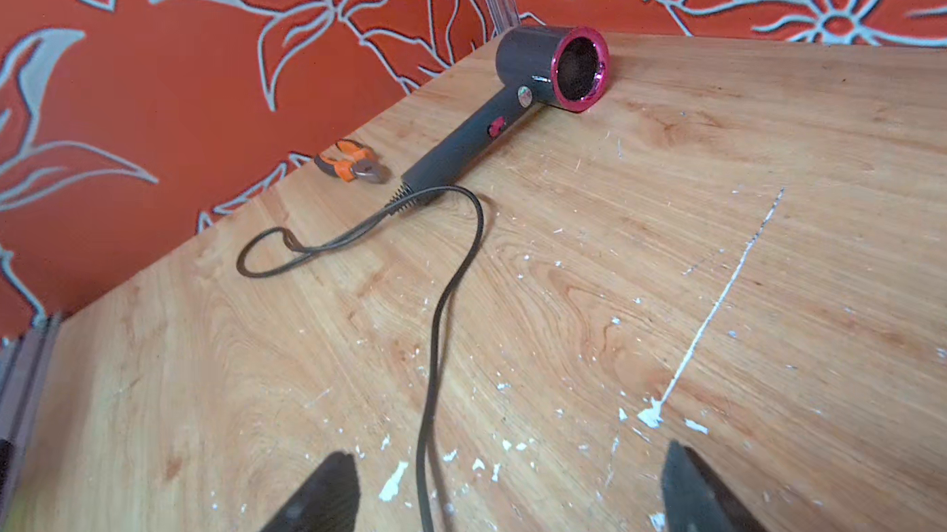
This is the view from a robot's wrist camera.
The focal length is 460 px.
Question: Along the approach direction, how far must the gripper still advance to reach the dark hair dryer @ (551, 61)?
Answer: 0.392 meters

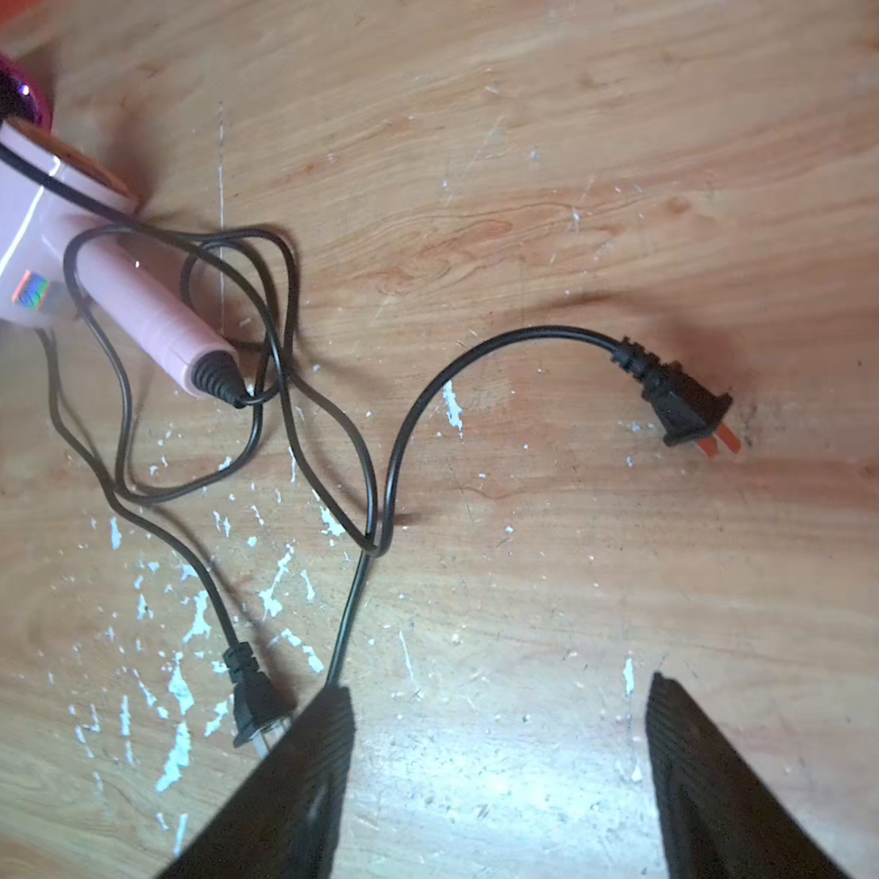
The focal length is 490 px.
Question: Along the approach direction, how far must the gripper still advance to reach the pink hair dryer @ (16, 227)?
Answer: 0.271 meters

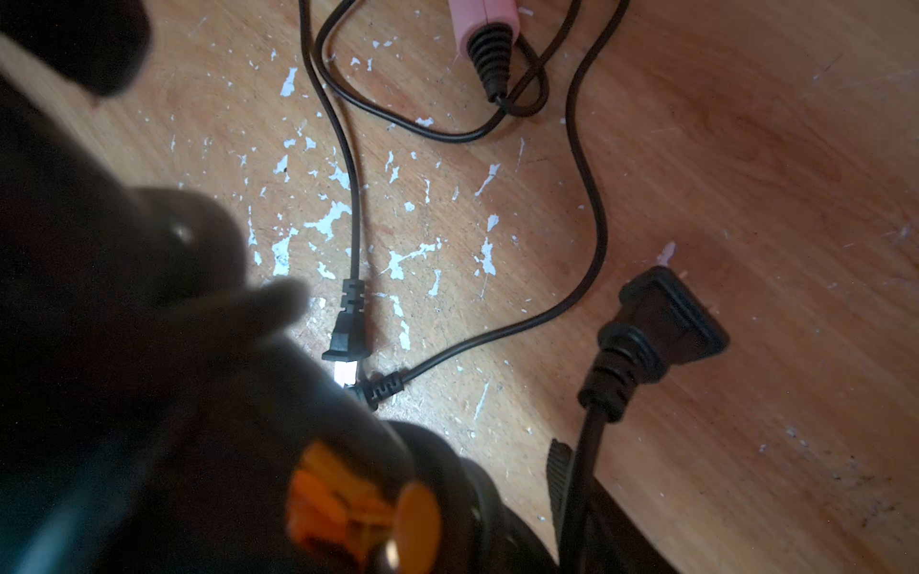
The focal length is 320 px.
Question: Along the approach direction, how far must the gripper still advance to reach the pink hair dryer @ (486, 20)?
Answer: 0.133 meters

